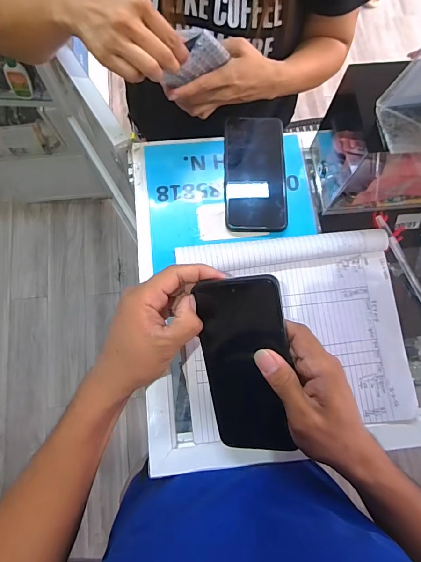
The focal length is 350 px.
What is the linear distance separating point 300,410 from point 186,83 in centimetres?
37.5

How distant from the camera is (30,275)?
59.46 inches

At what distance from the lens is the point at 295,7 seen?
18.89 inches

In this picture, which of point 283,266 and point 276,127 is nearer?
point 283,266

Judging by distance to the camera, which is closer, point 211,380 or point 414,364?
point 211,380

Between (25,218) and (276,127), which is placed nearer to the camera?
(276,127)

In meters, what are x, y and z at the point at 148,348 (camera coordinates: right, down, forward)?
(-0.054, 0.058, 0.307)

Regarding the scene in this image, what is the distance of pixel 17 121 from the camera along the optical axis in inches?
47.74

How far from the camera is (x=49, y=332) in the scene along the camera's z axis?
4.717ft

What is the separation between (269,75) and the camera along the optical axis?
46.5cm

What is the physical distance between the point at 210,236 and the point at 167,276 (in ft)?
0.485

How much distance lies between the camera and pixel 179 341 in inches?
12.01

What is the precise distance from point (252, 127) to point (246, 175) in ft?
0.250

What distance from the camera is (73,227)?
1.598 metres

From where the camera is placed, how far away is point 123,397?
325 mm

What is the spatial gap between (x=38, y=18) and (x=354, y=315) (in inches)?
18.70

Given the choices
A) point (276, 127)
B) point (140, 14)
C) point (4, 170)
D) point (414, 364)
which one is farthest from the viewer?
point (4, 170)

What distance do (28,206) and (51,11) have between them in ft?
4.617

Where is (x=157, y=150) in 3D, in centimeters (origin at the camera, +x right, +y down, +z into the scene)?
(-7.1, -17.6, 47.8)

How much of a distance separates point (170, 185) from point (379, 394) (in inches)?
13.98

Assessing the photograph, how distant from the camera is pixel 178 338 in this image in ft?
0.999

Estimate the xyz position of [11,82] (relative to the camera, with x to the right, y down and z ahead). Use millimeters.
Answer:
(-566, -566, 1009)

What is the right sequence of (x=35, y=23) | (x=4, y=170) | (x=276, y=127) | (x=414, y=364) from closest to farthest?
(x=35, y=23) < (x=276, y=127) < (x=414, y=364) < (x=4, y=170)
